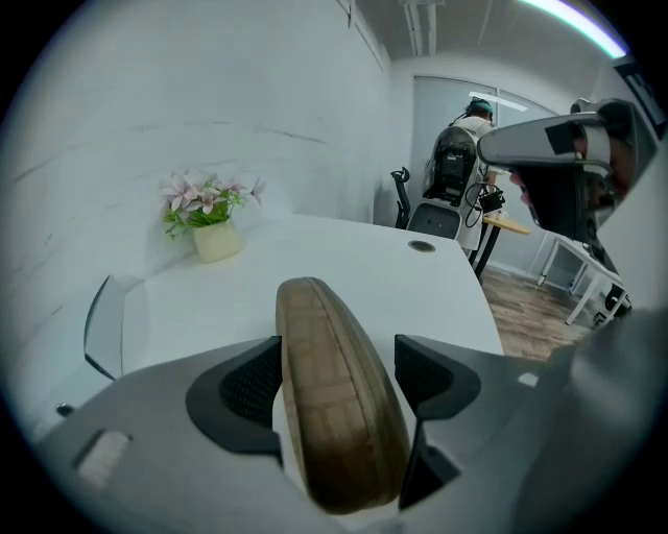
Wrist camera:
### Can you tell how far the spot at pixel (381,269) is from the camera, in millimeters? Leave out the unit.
265

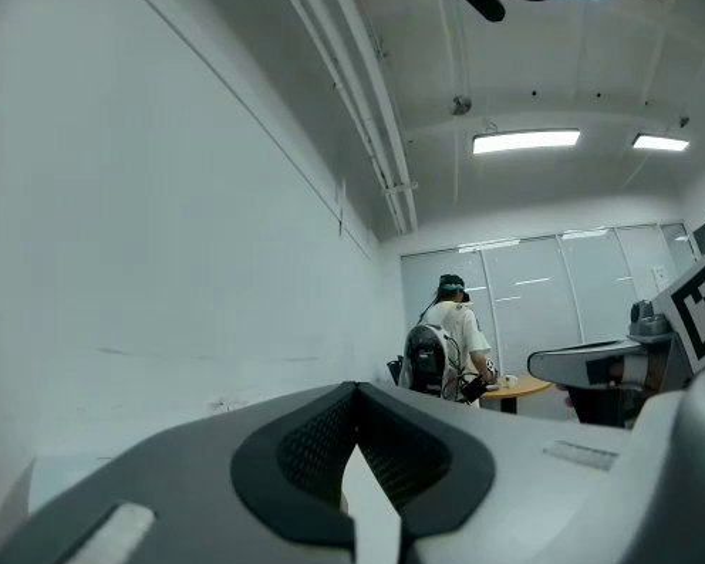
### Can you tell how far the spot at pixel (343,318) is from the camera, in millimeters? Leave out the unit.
1513

